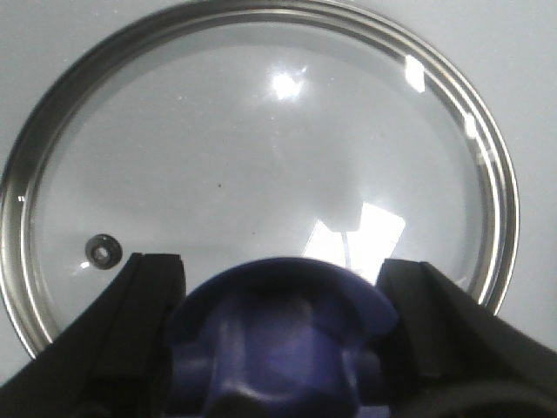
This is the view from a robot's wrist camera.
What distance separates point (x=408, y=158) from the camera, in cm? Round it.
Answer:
15
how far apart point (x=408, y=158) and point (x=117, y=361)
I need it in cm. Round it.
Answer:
11
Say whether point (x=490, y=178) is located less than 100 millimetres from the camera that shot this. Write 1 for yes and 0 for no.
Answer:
0
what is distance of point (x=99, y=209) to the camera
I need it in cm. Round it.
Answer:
15
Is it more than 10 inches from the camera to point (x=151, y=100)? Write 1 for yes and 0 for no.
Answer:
0
